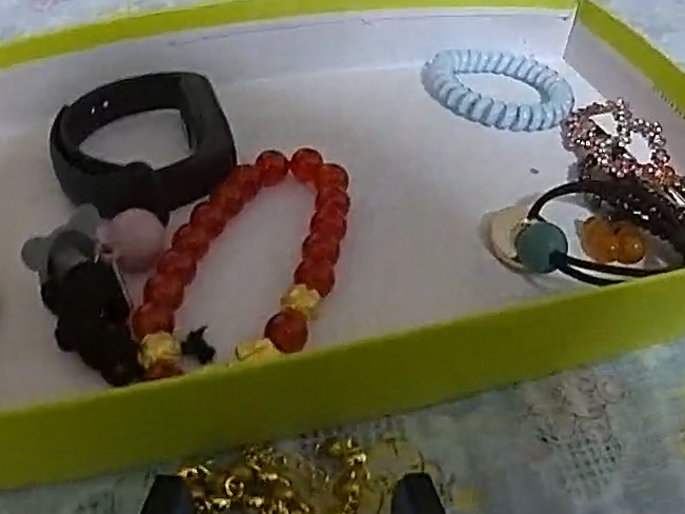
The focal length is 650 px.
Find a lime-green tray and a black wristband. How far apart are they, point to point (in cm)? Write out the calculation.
Lime-green tray: at (318, 389), depth ≈ 12.3 cm
Black wristband: at (114, 189), depth ≈ 16.6 cm
Difference across the image ≈ 7.1 cm
Depth difference = 16.6 - 12.3 = 4.3 cm
Distance = sqrt(difference across the image^2 + depth difference^2) = sqrt(7.1^2 + 4.3^2) = 8.3 cm
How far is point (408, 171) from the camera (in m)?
0.193
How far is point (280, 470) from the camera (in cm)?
13.2
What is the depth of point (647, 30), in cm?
28.2
